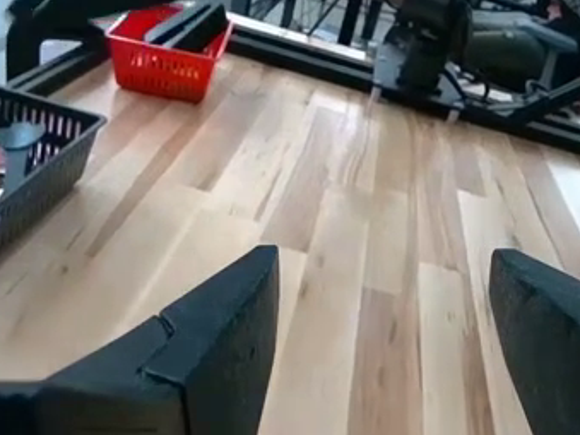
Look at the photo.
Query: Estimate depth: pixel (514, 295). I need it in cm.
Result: Around 9.2 cm
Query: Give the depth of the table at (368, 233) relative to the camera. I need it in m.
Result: Around 0.467 m
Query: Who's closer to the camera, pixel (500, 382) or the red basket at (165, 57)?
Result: Pixel (500, 382)
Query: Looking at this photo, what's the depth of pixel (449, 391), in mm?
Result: Around 344 mm
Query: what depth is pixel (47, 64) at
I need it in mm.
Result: Around 553 mm
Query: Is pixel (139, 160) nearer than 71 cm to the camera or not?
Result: Yes
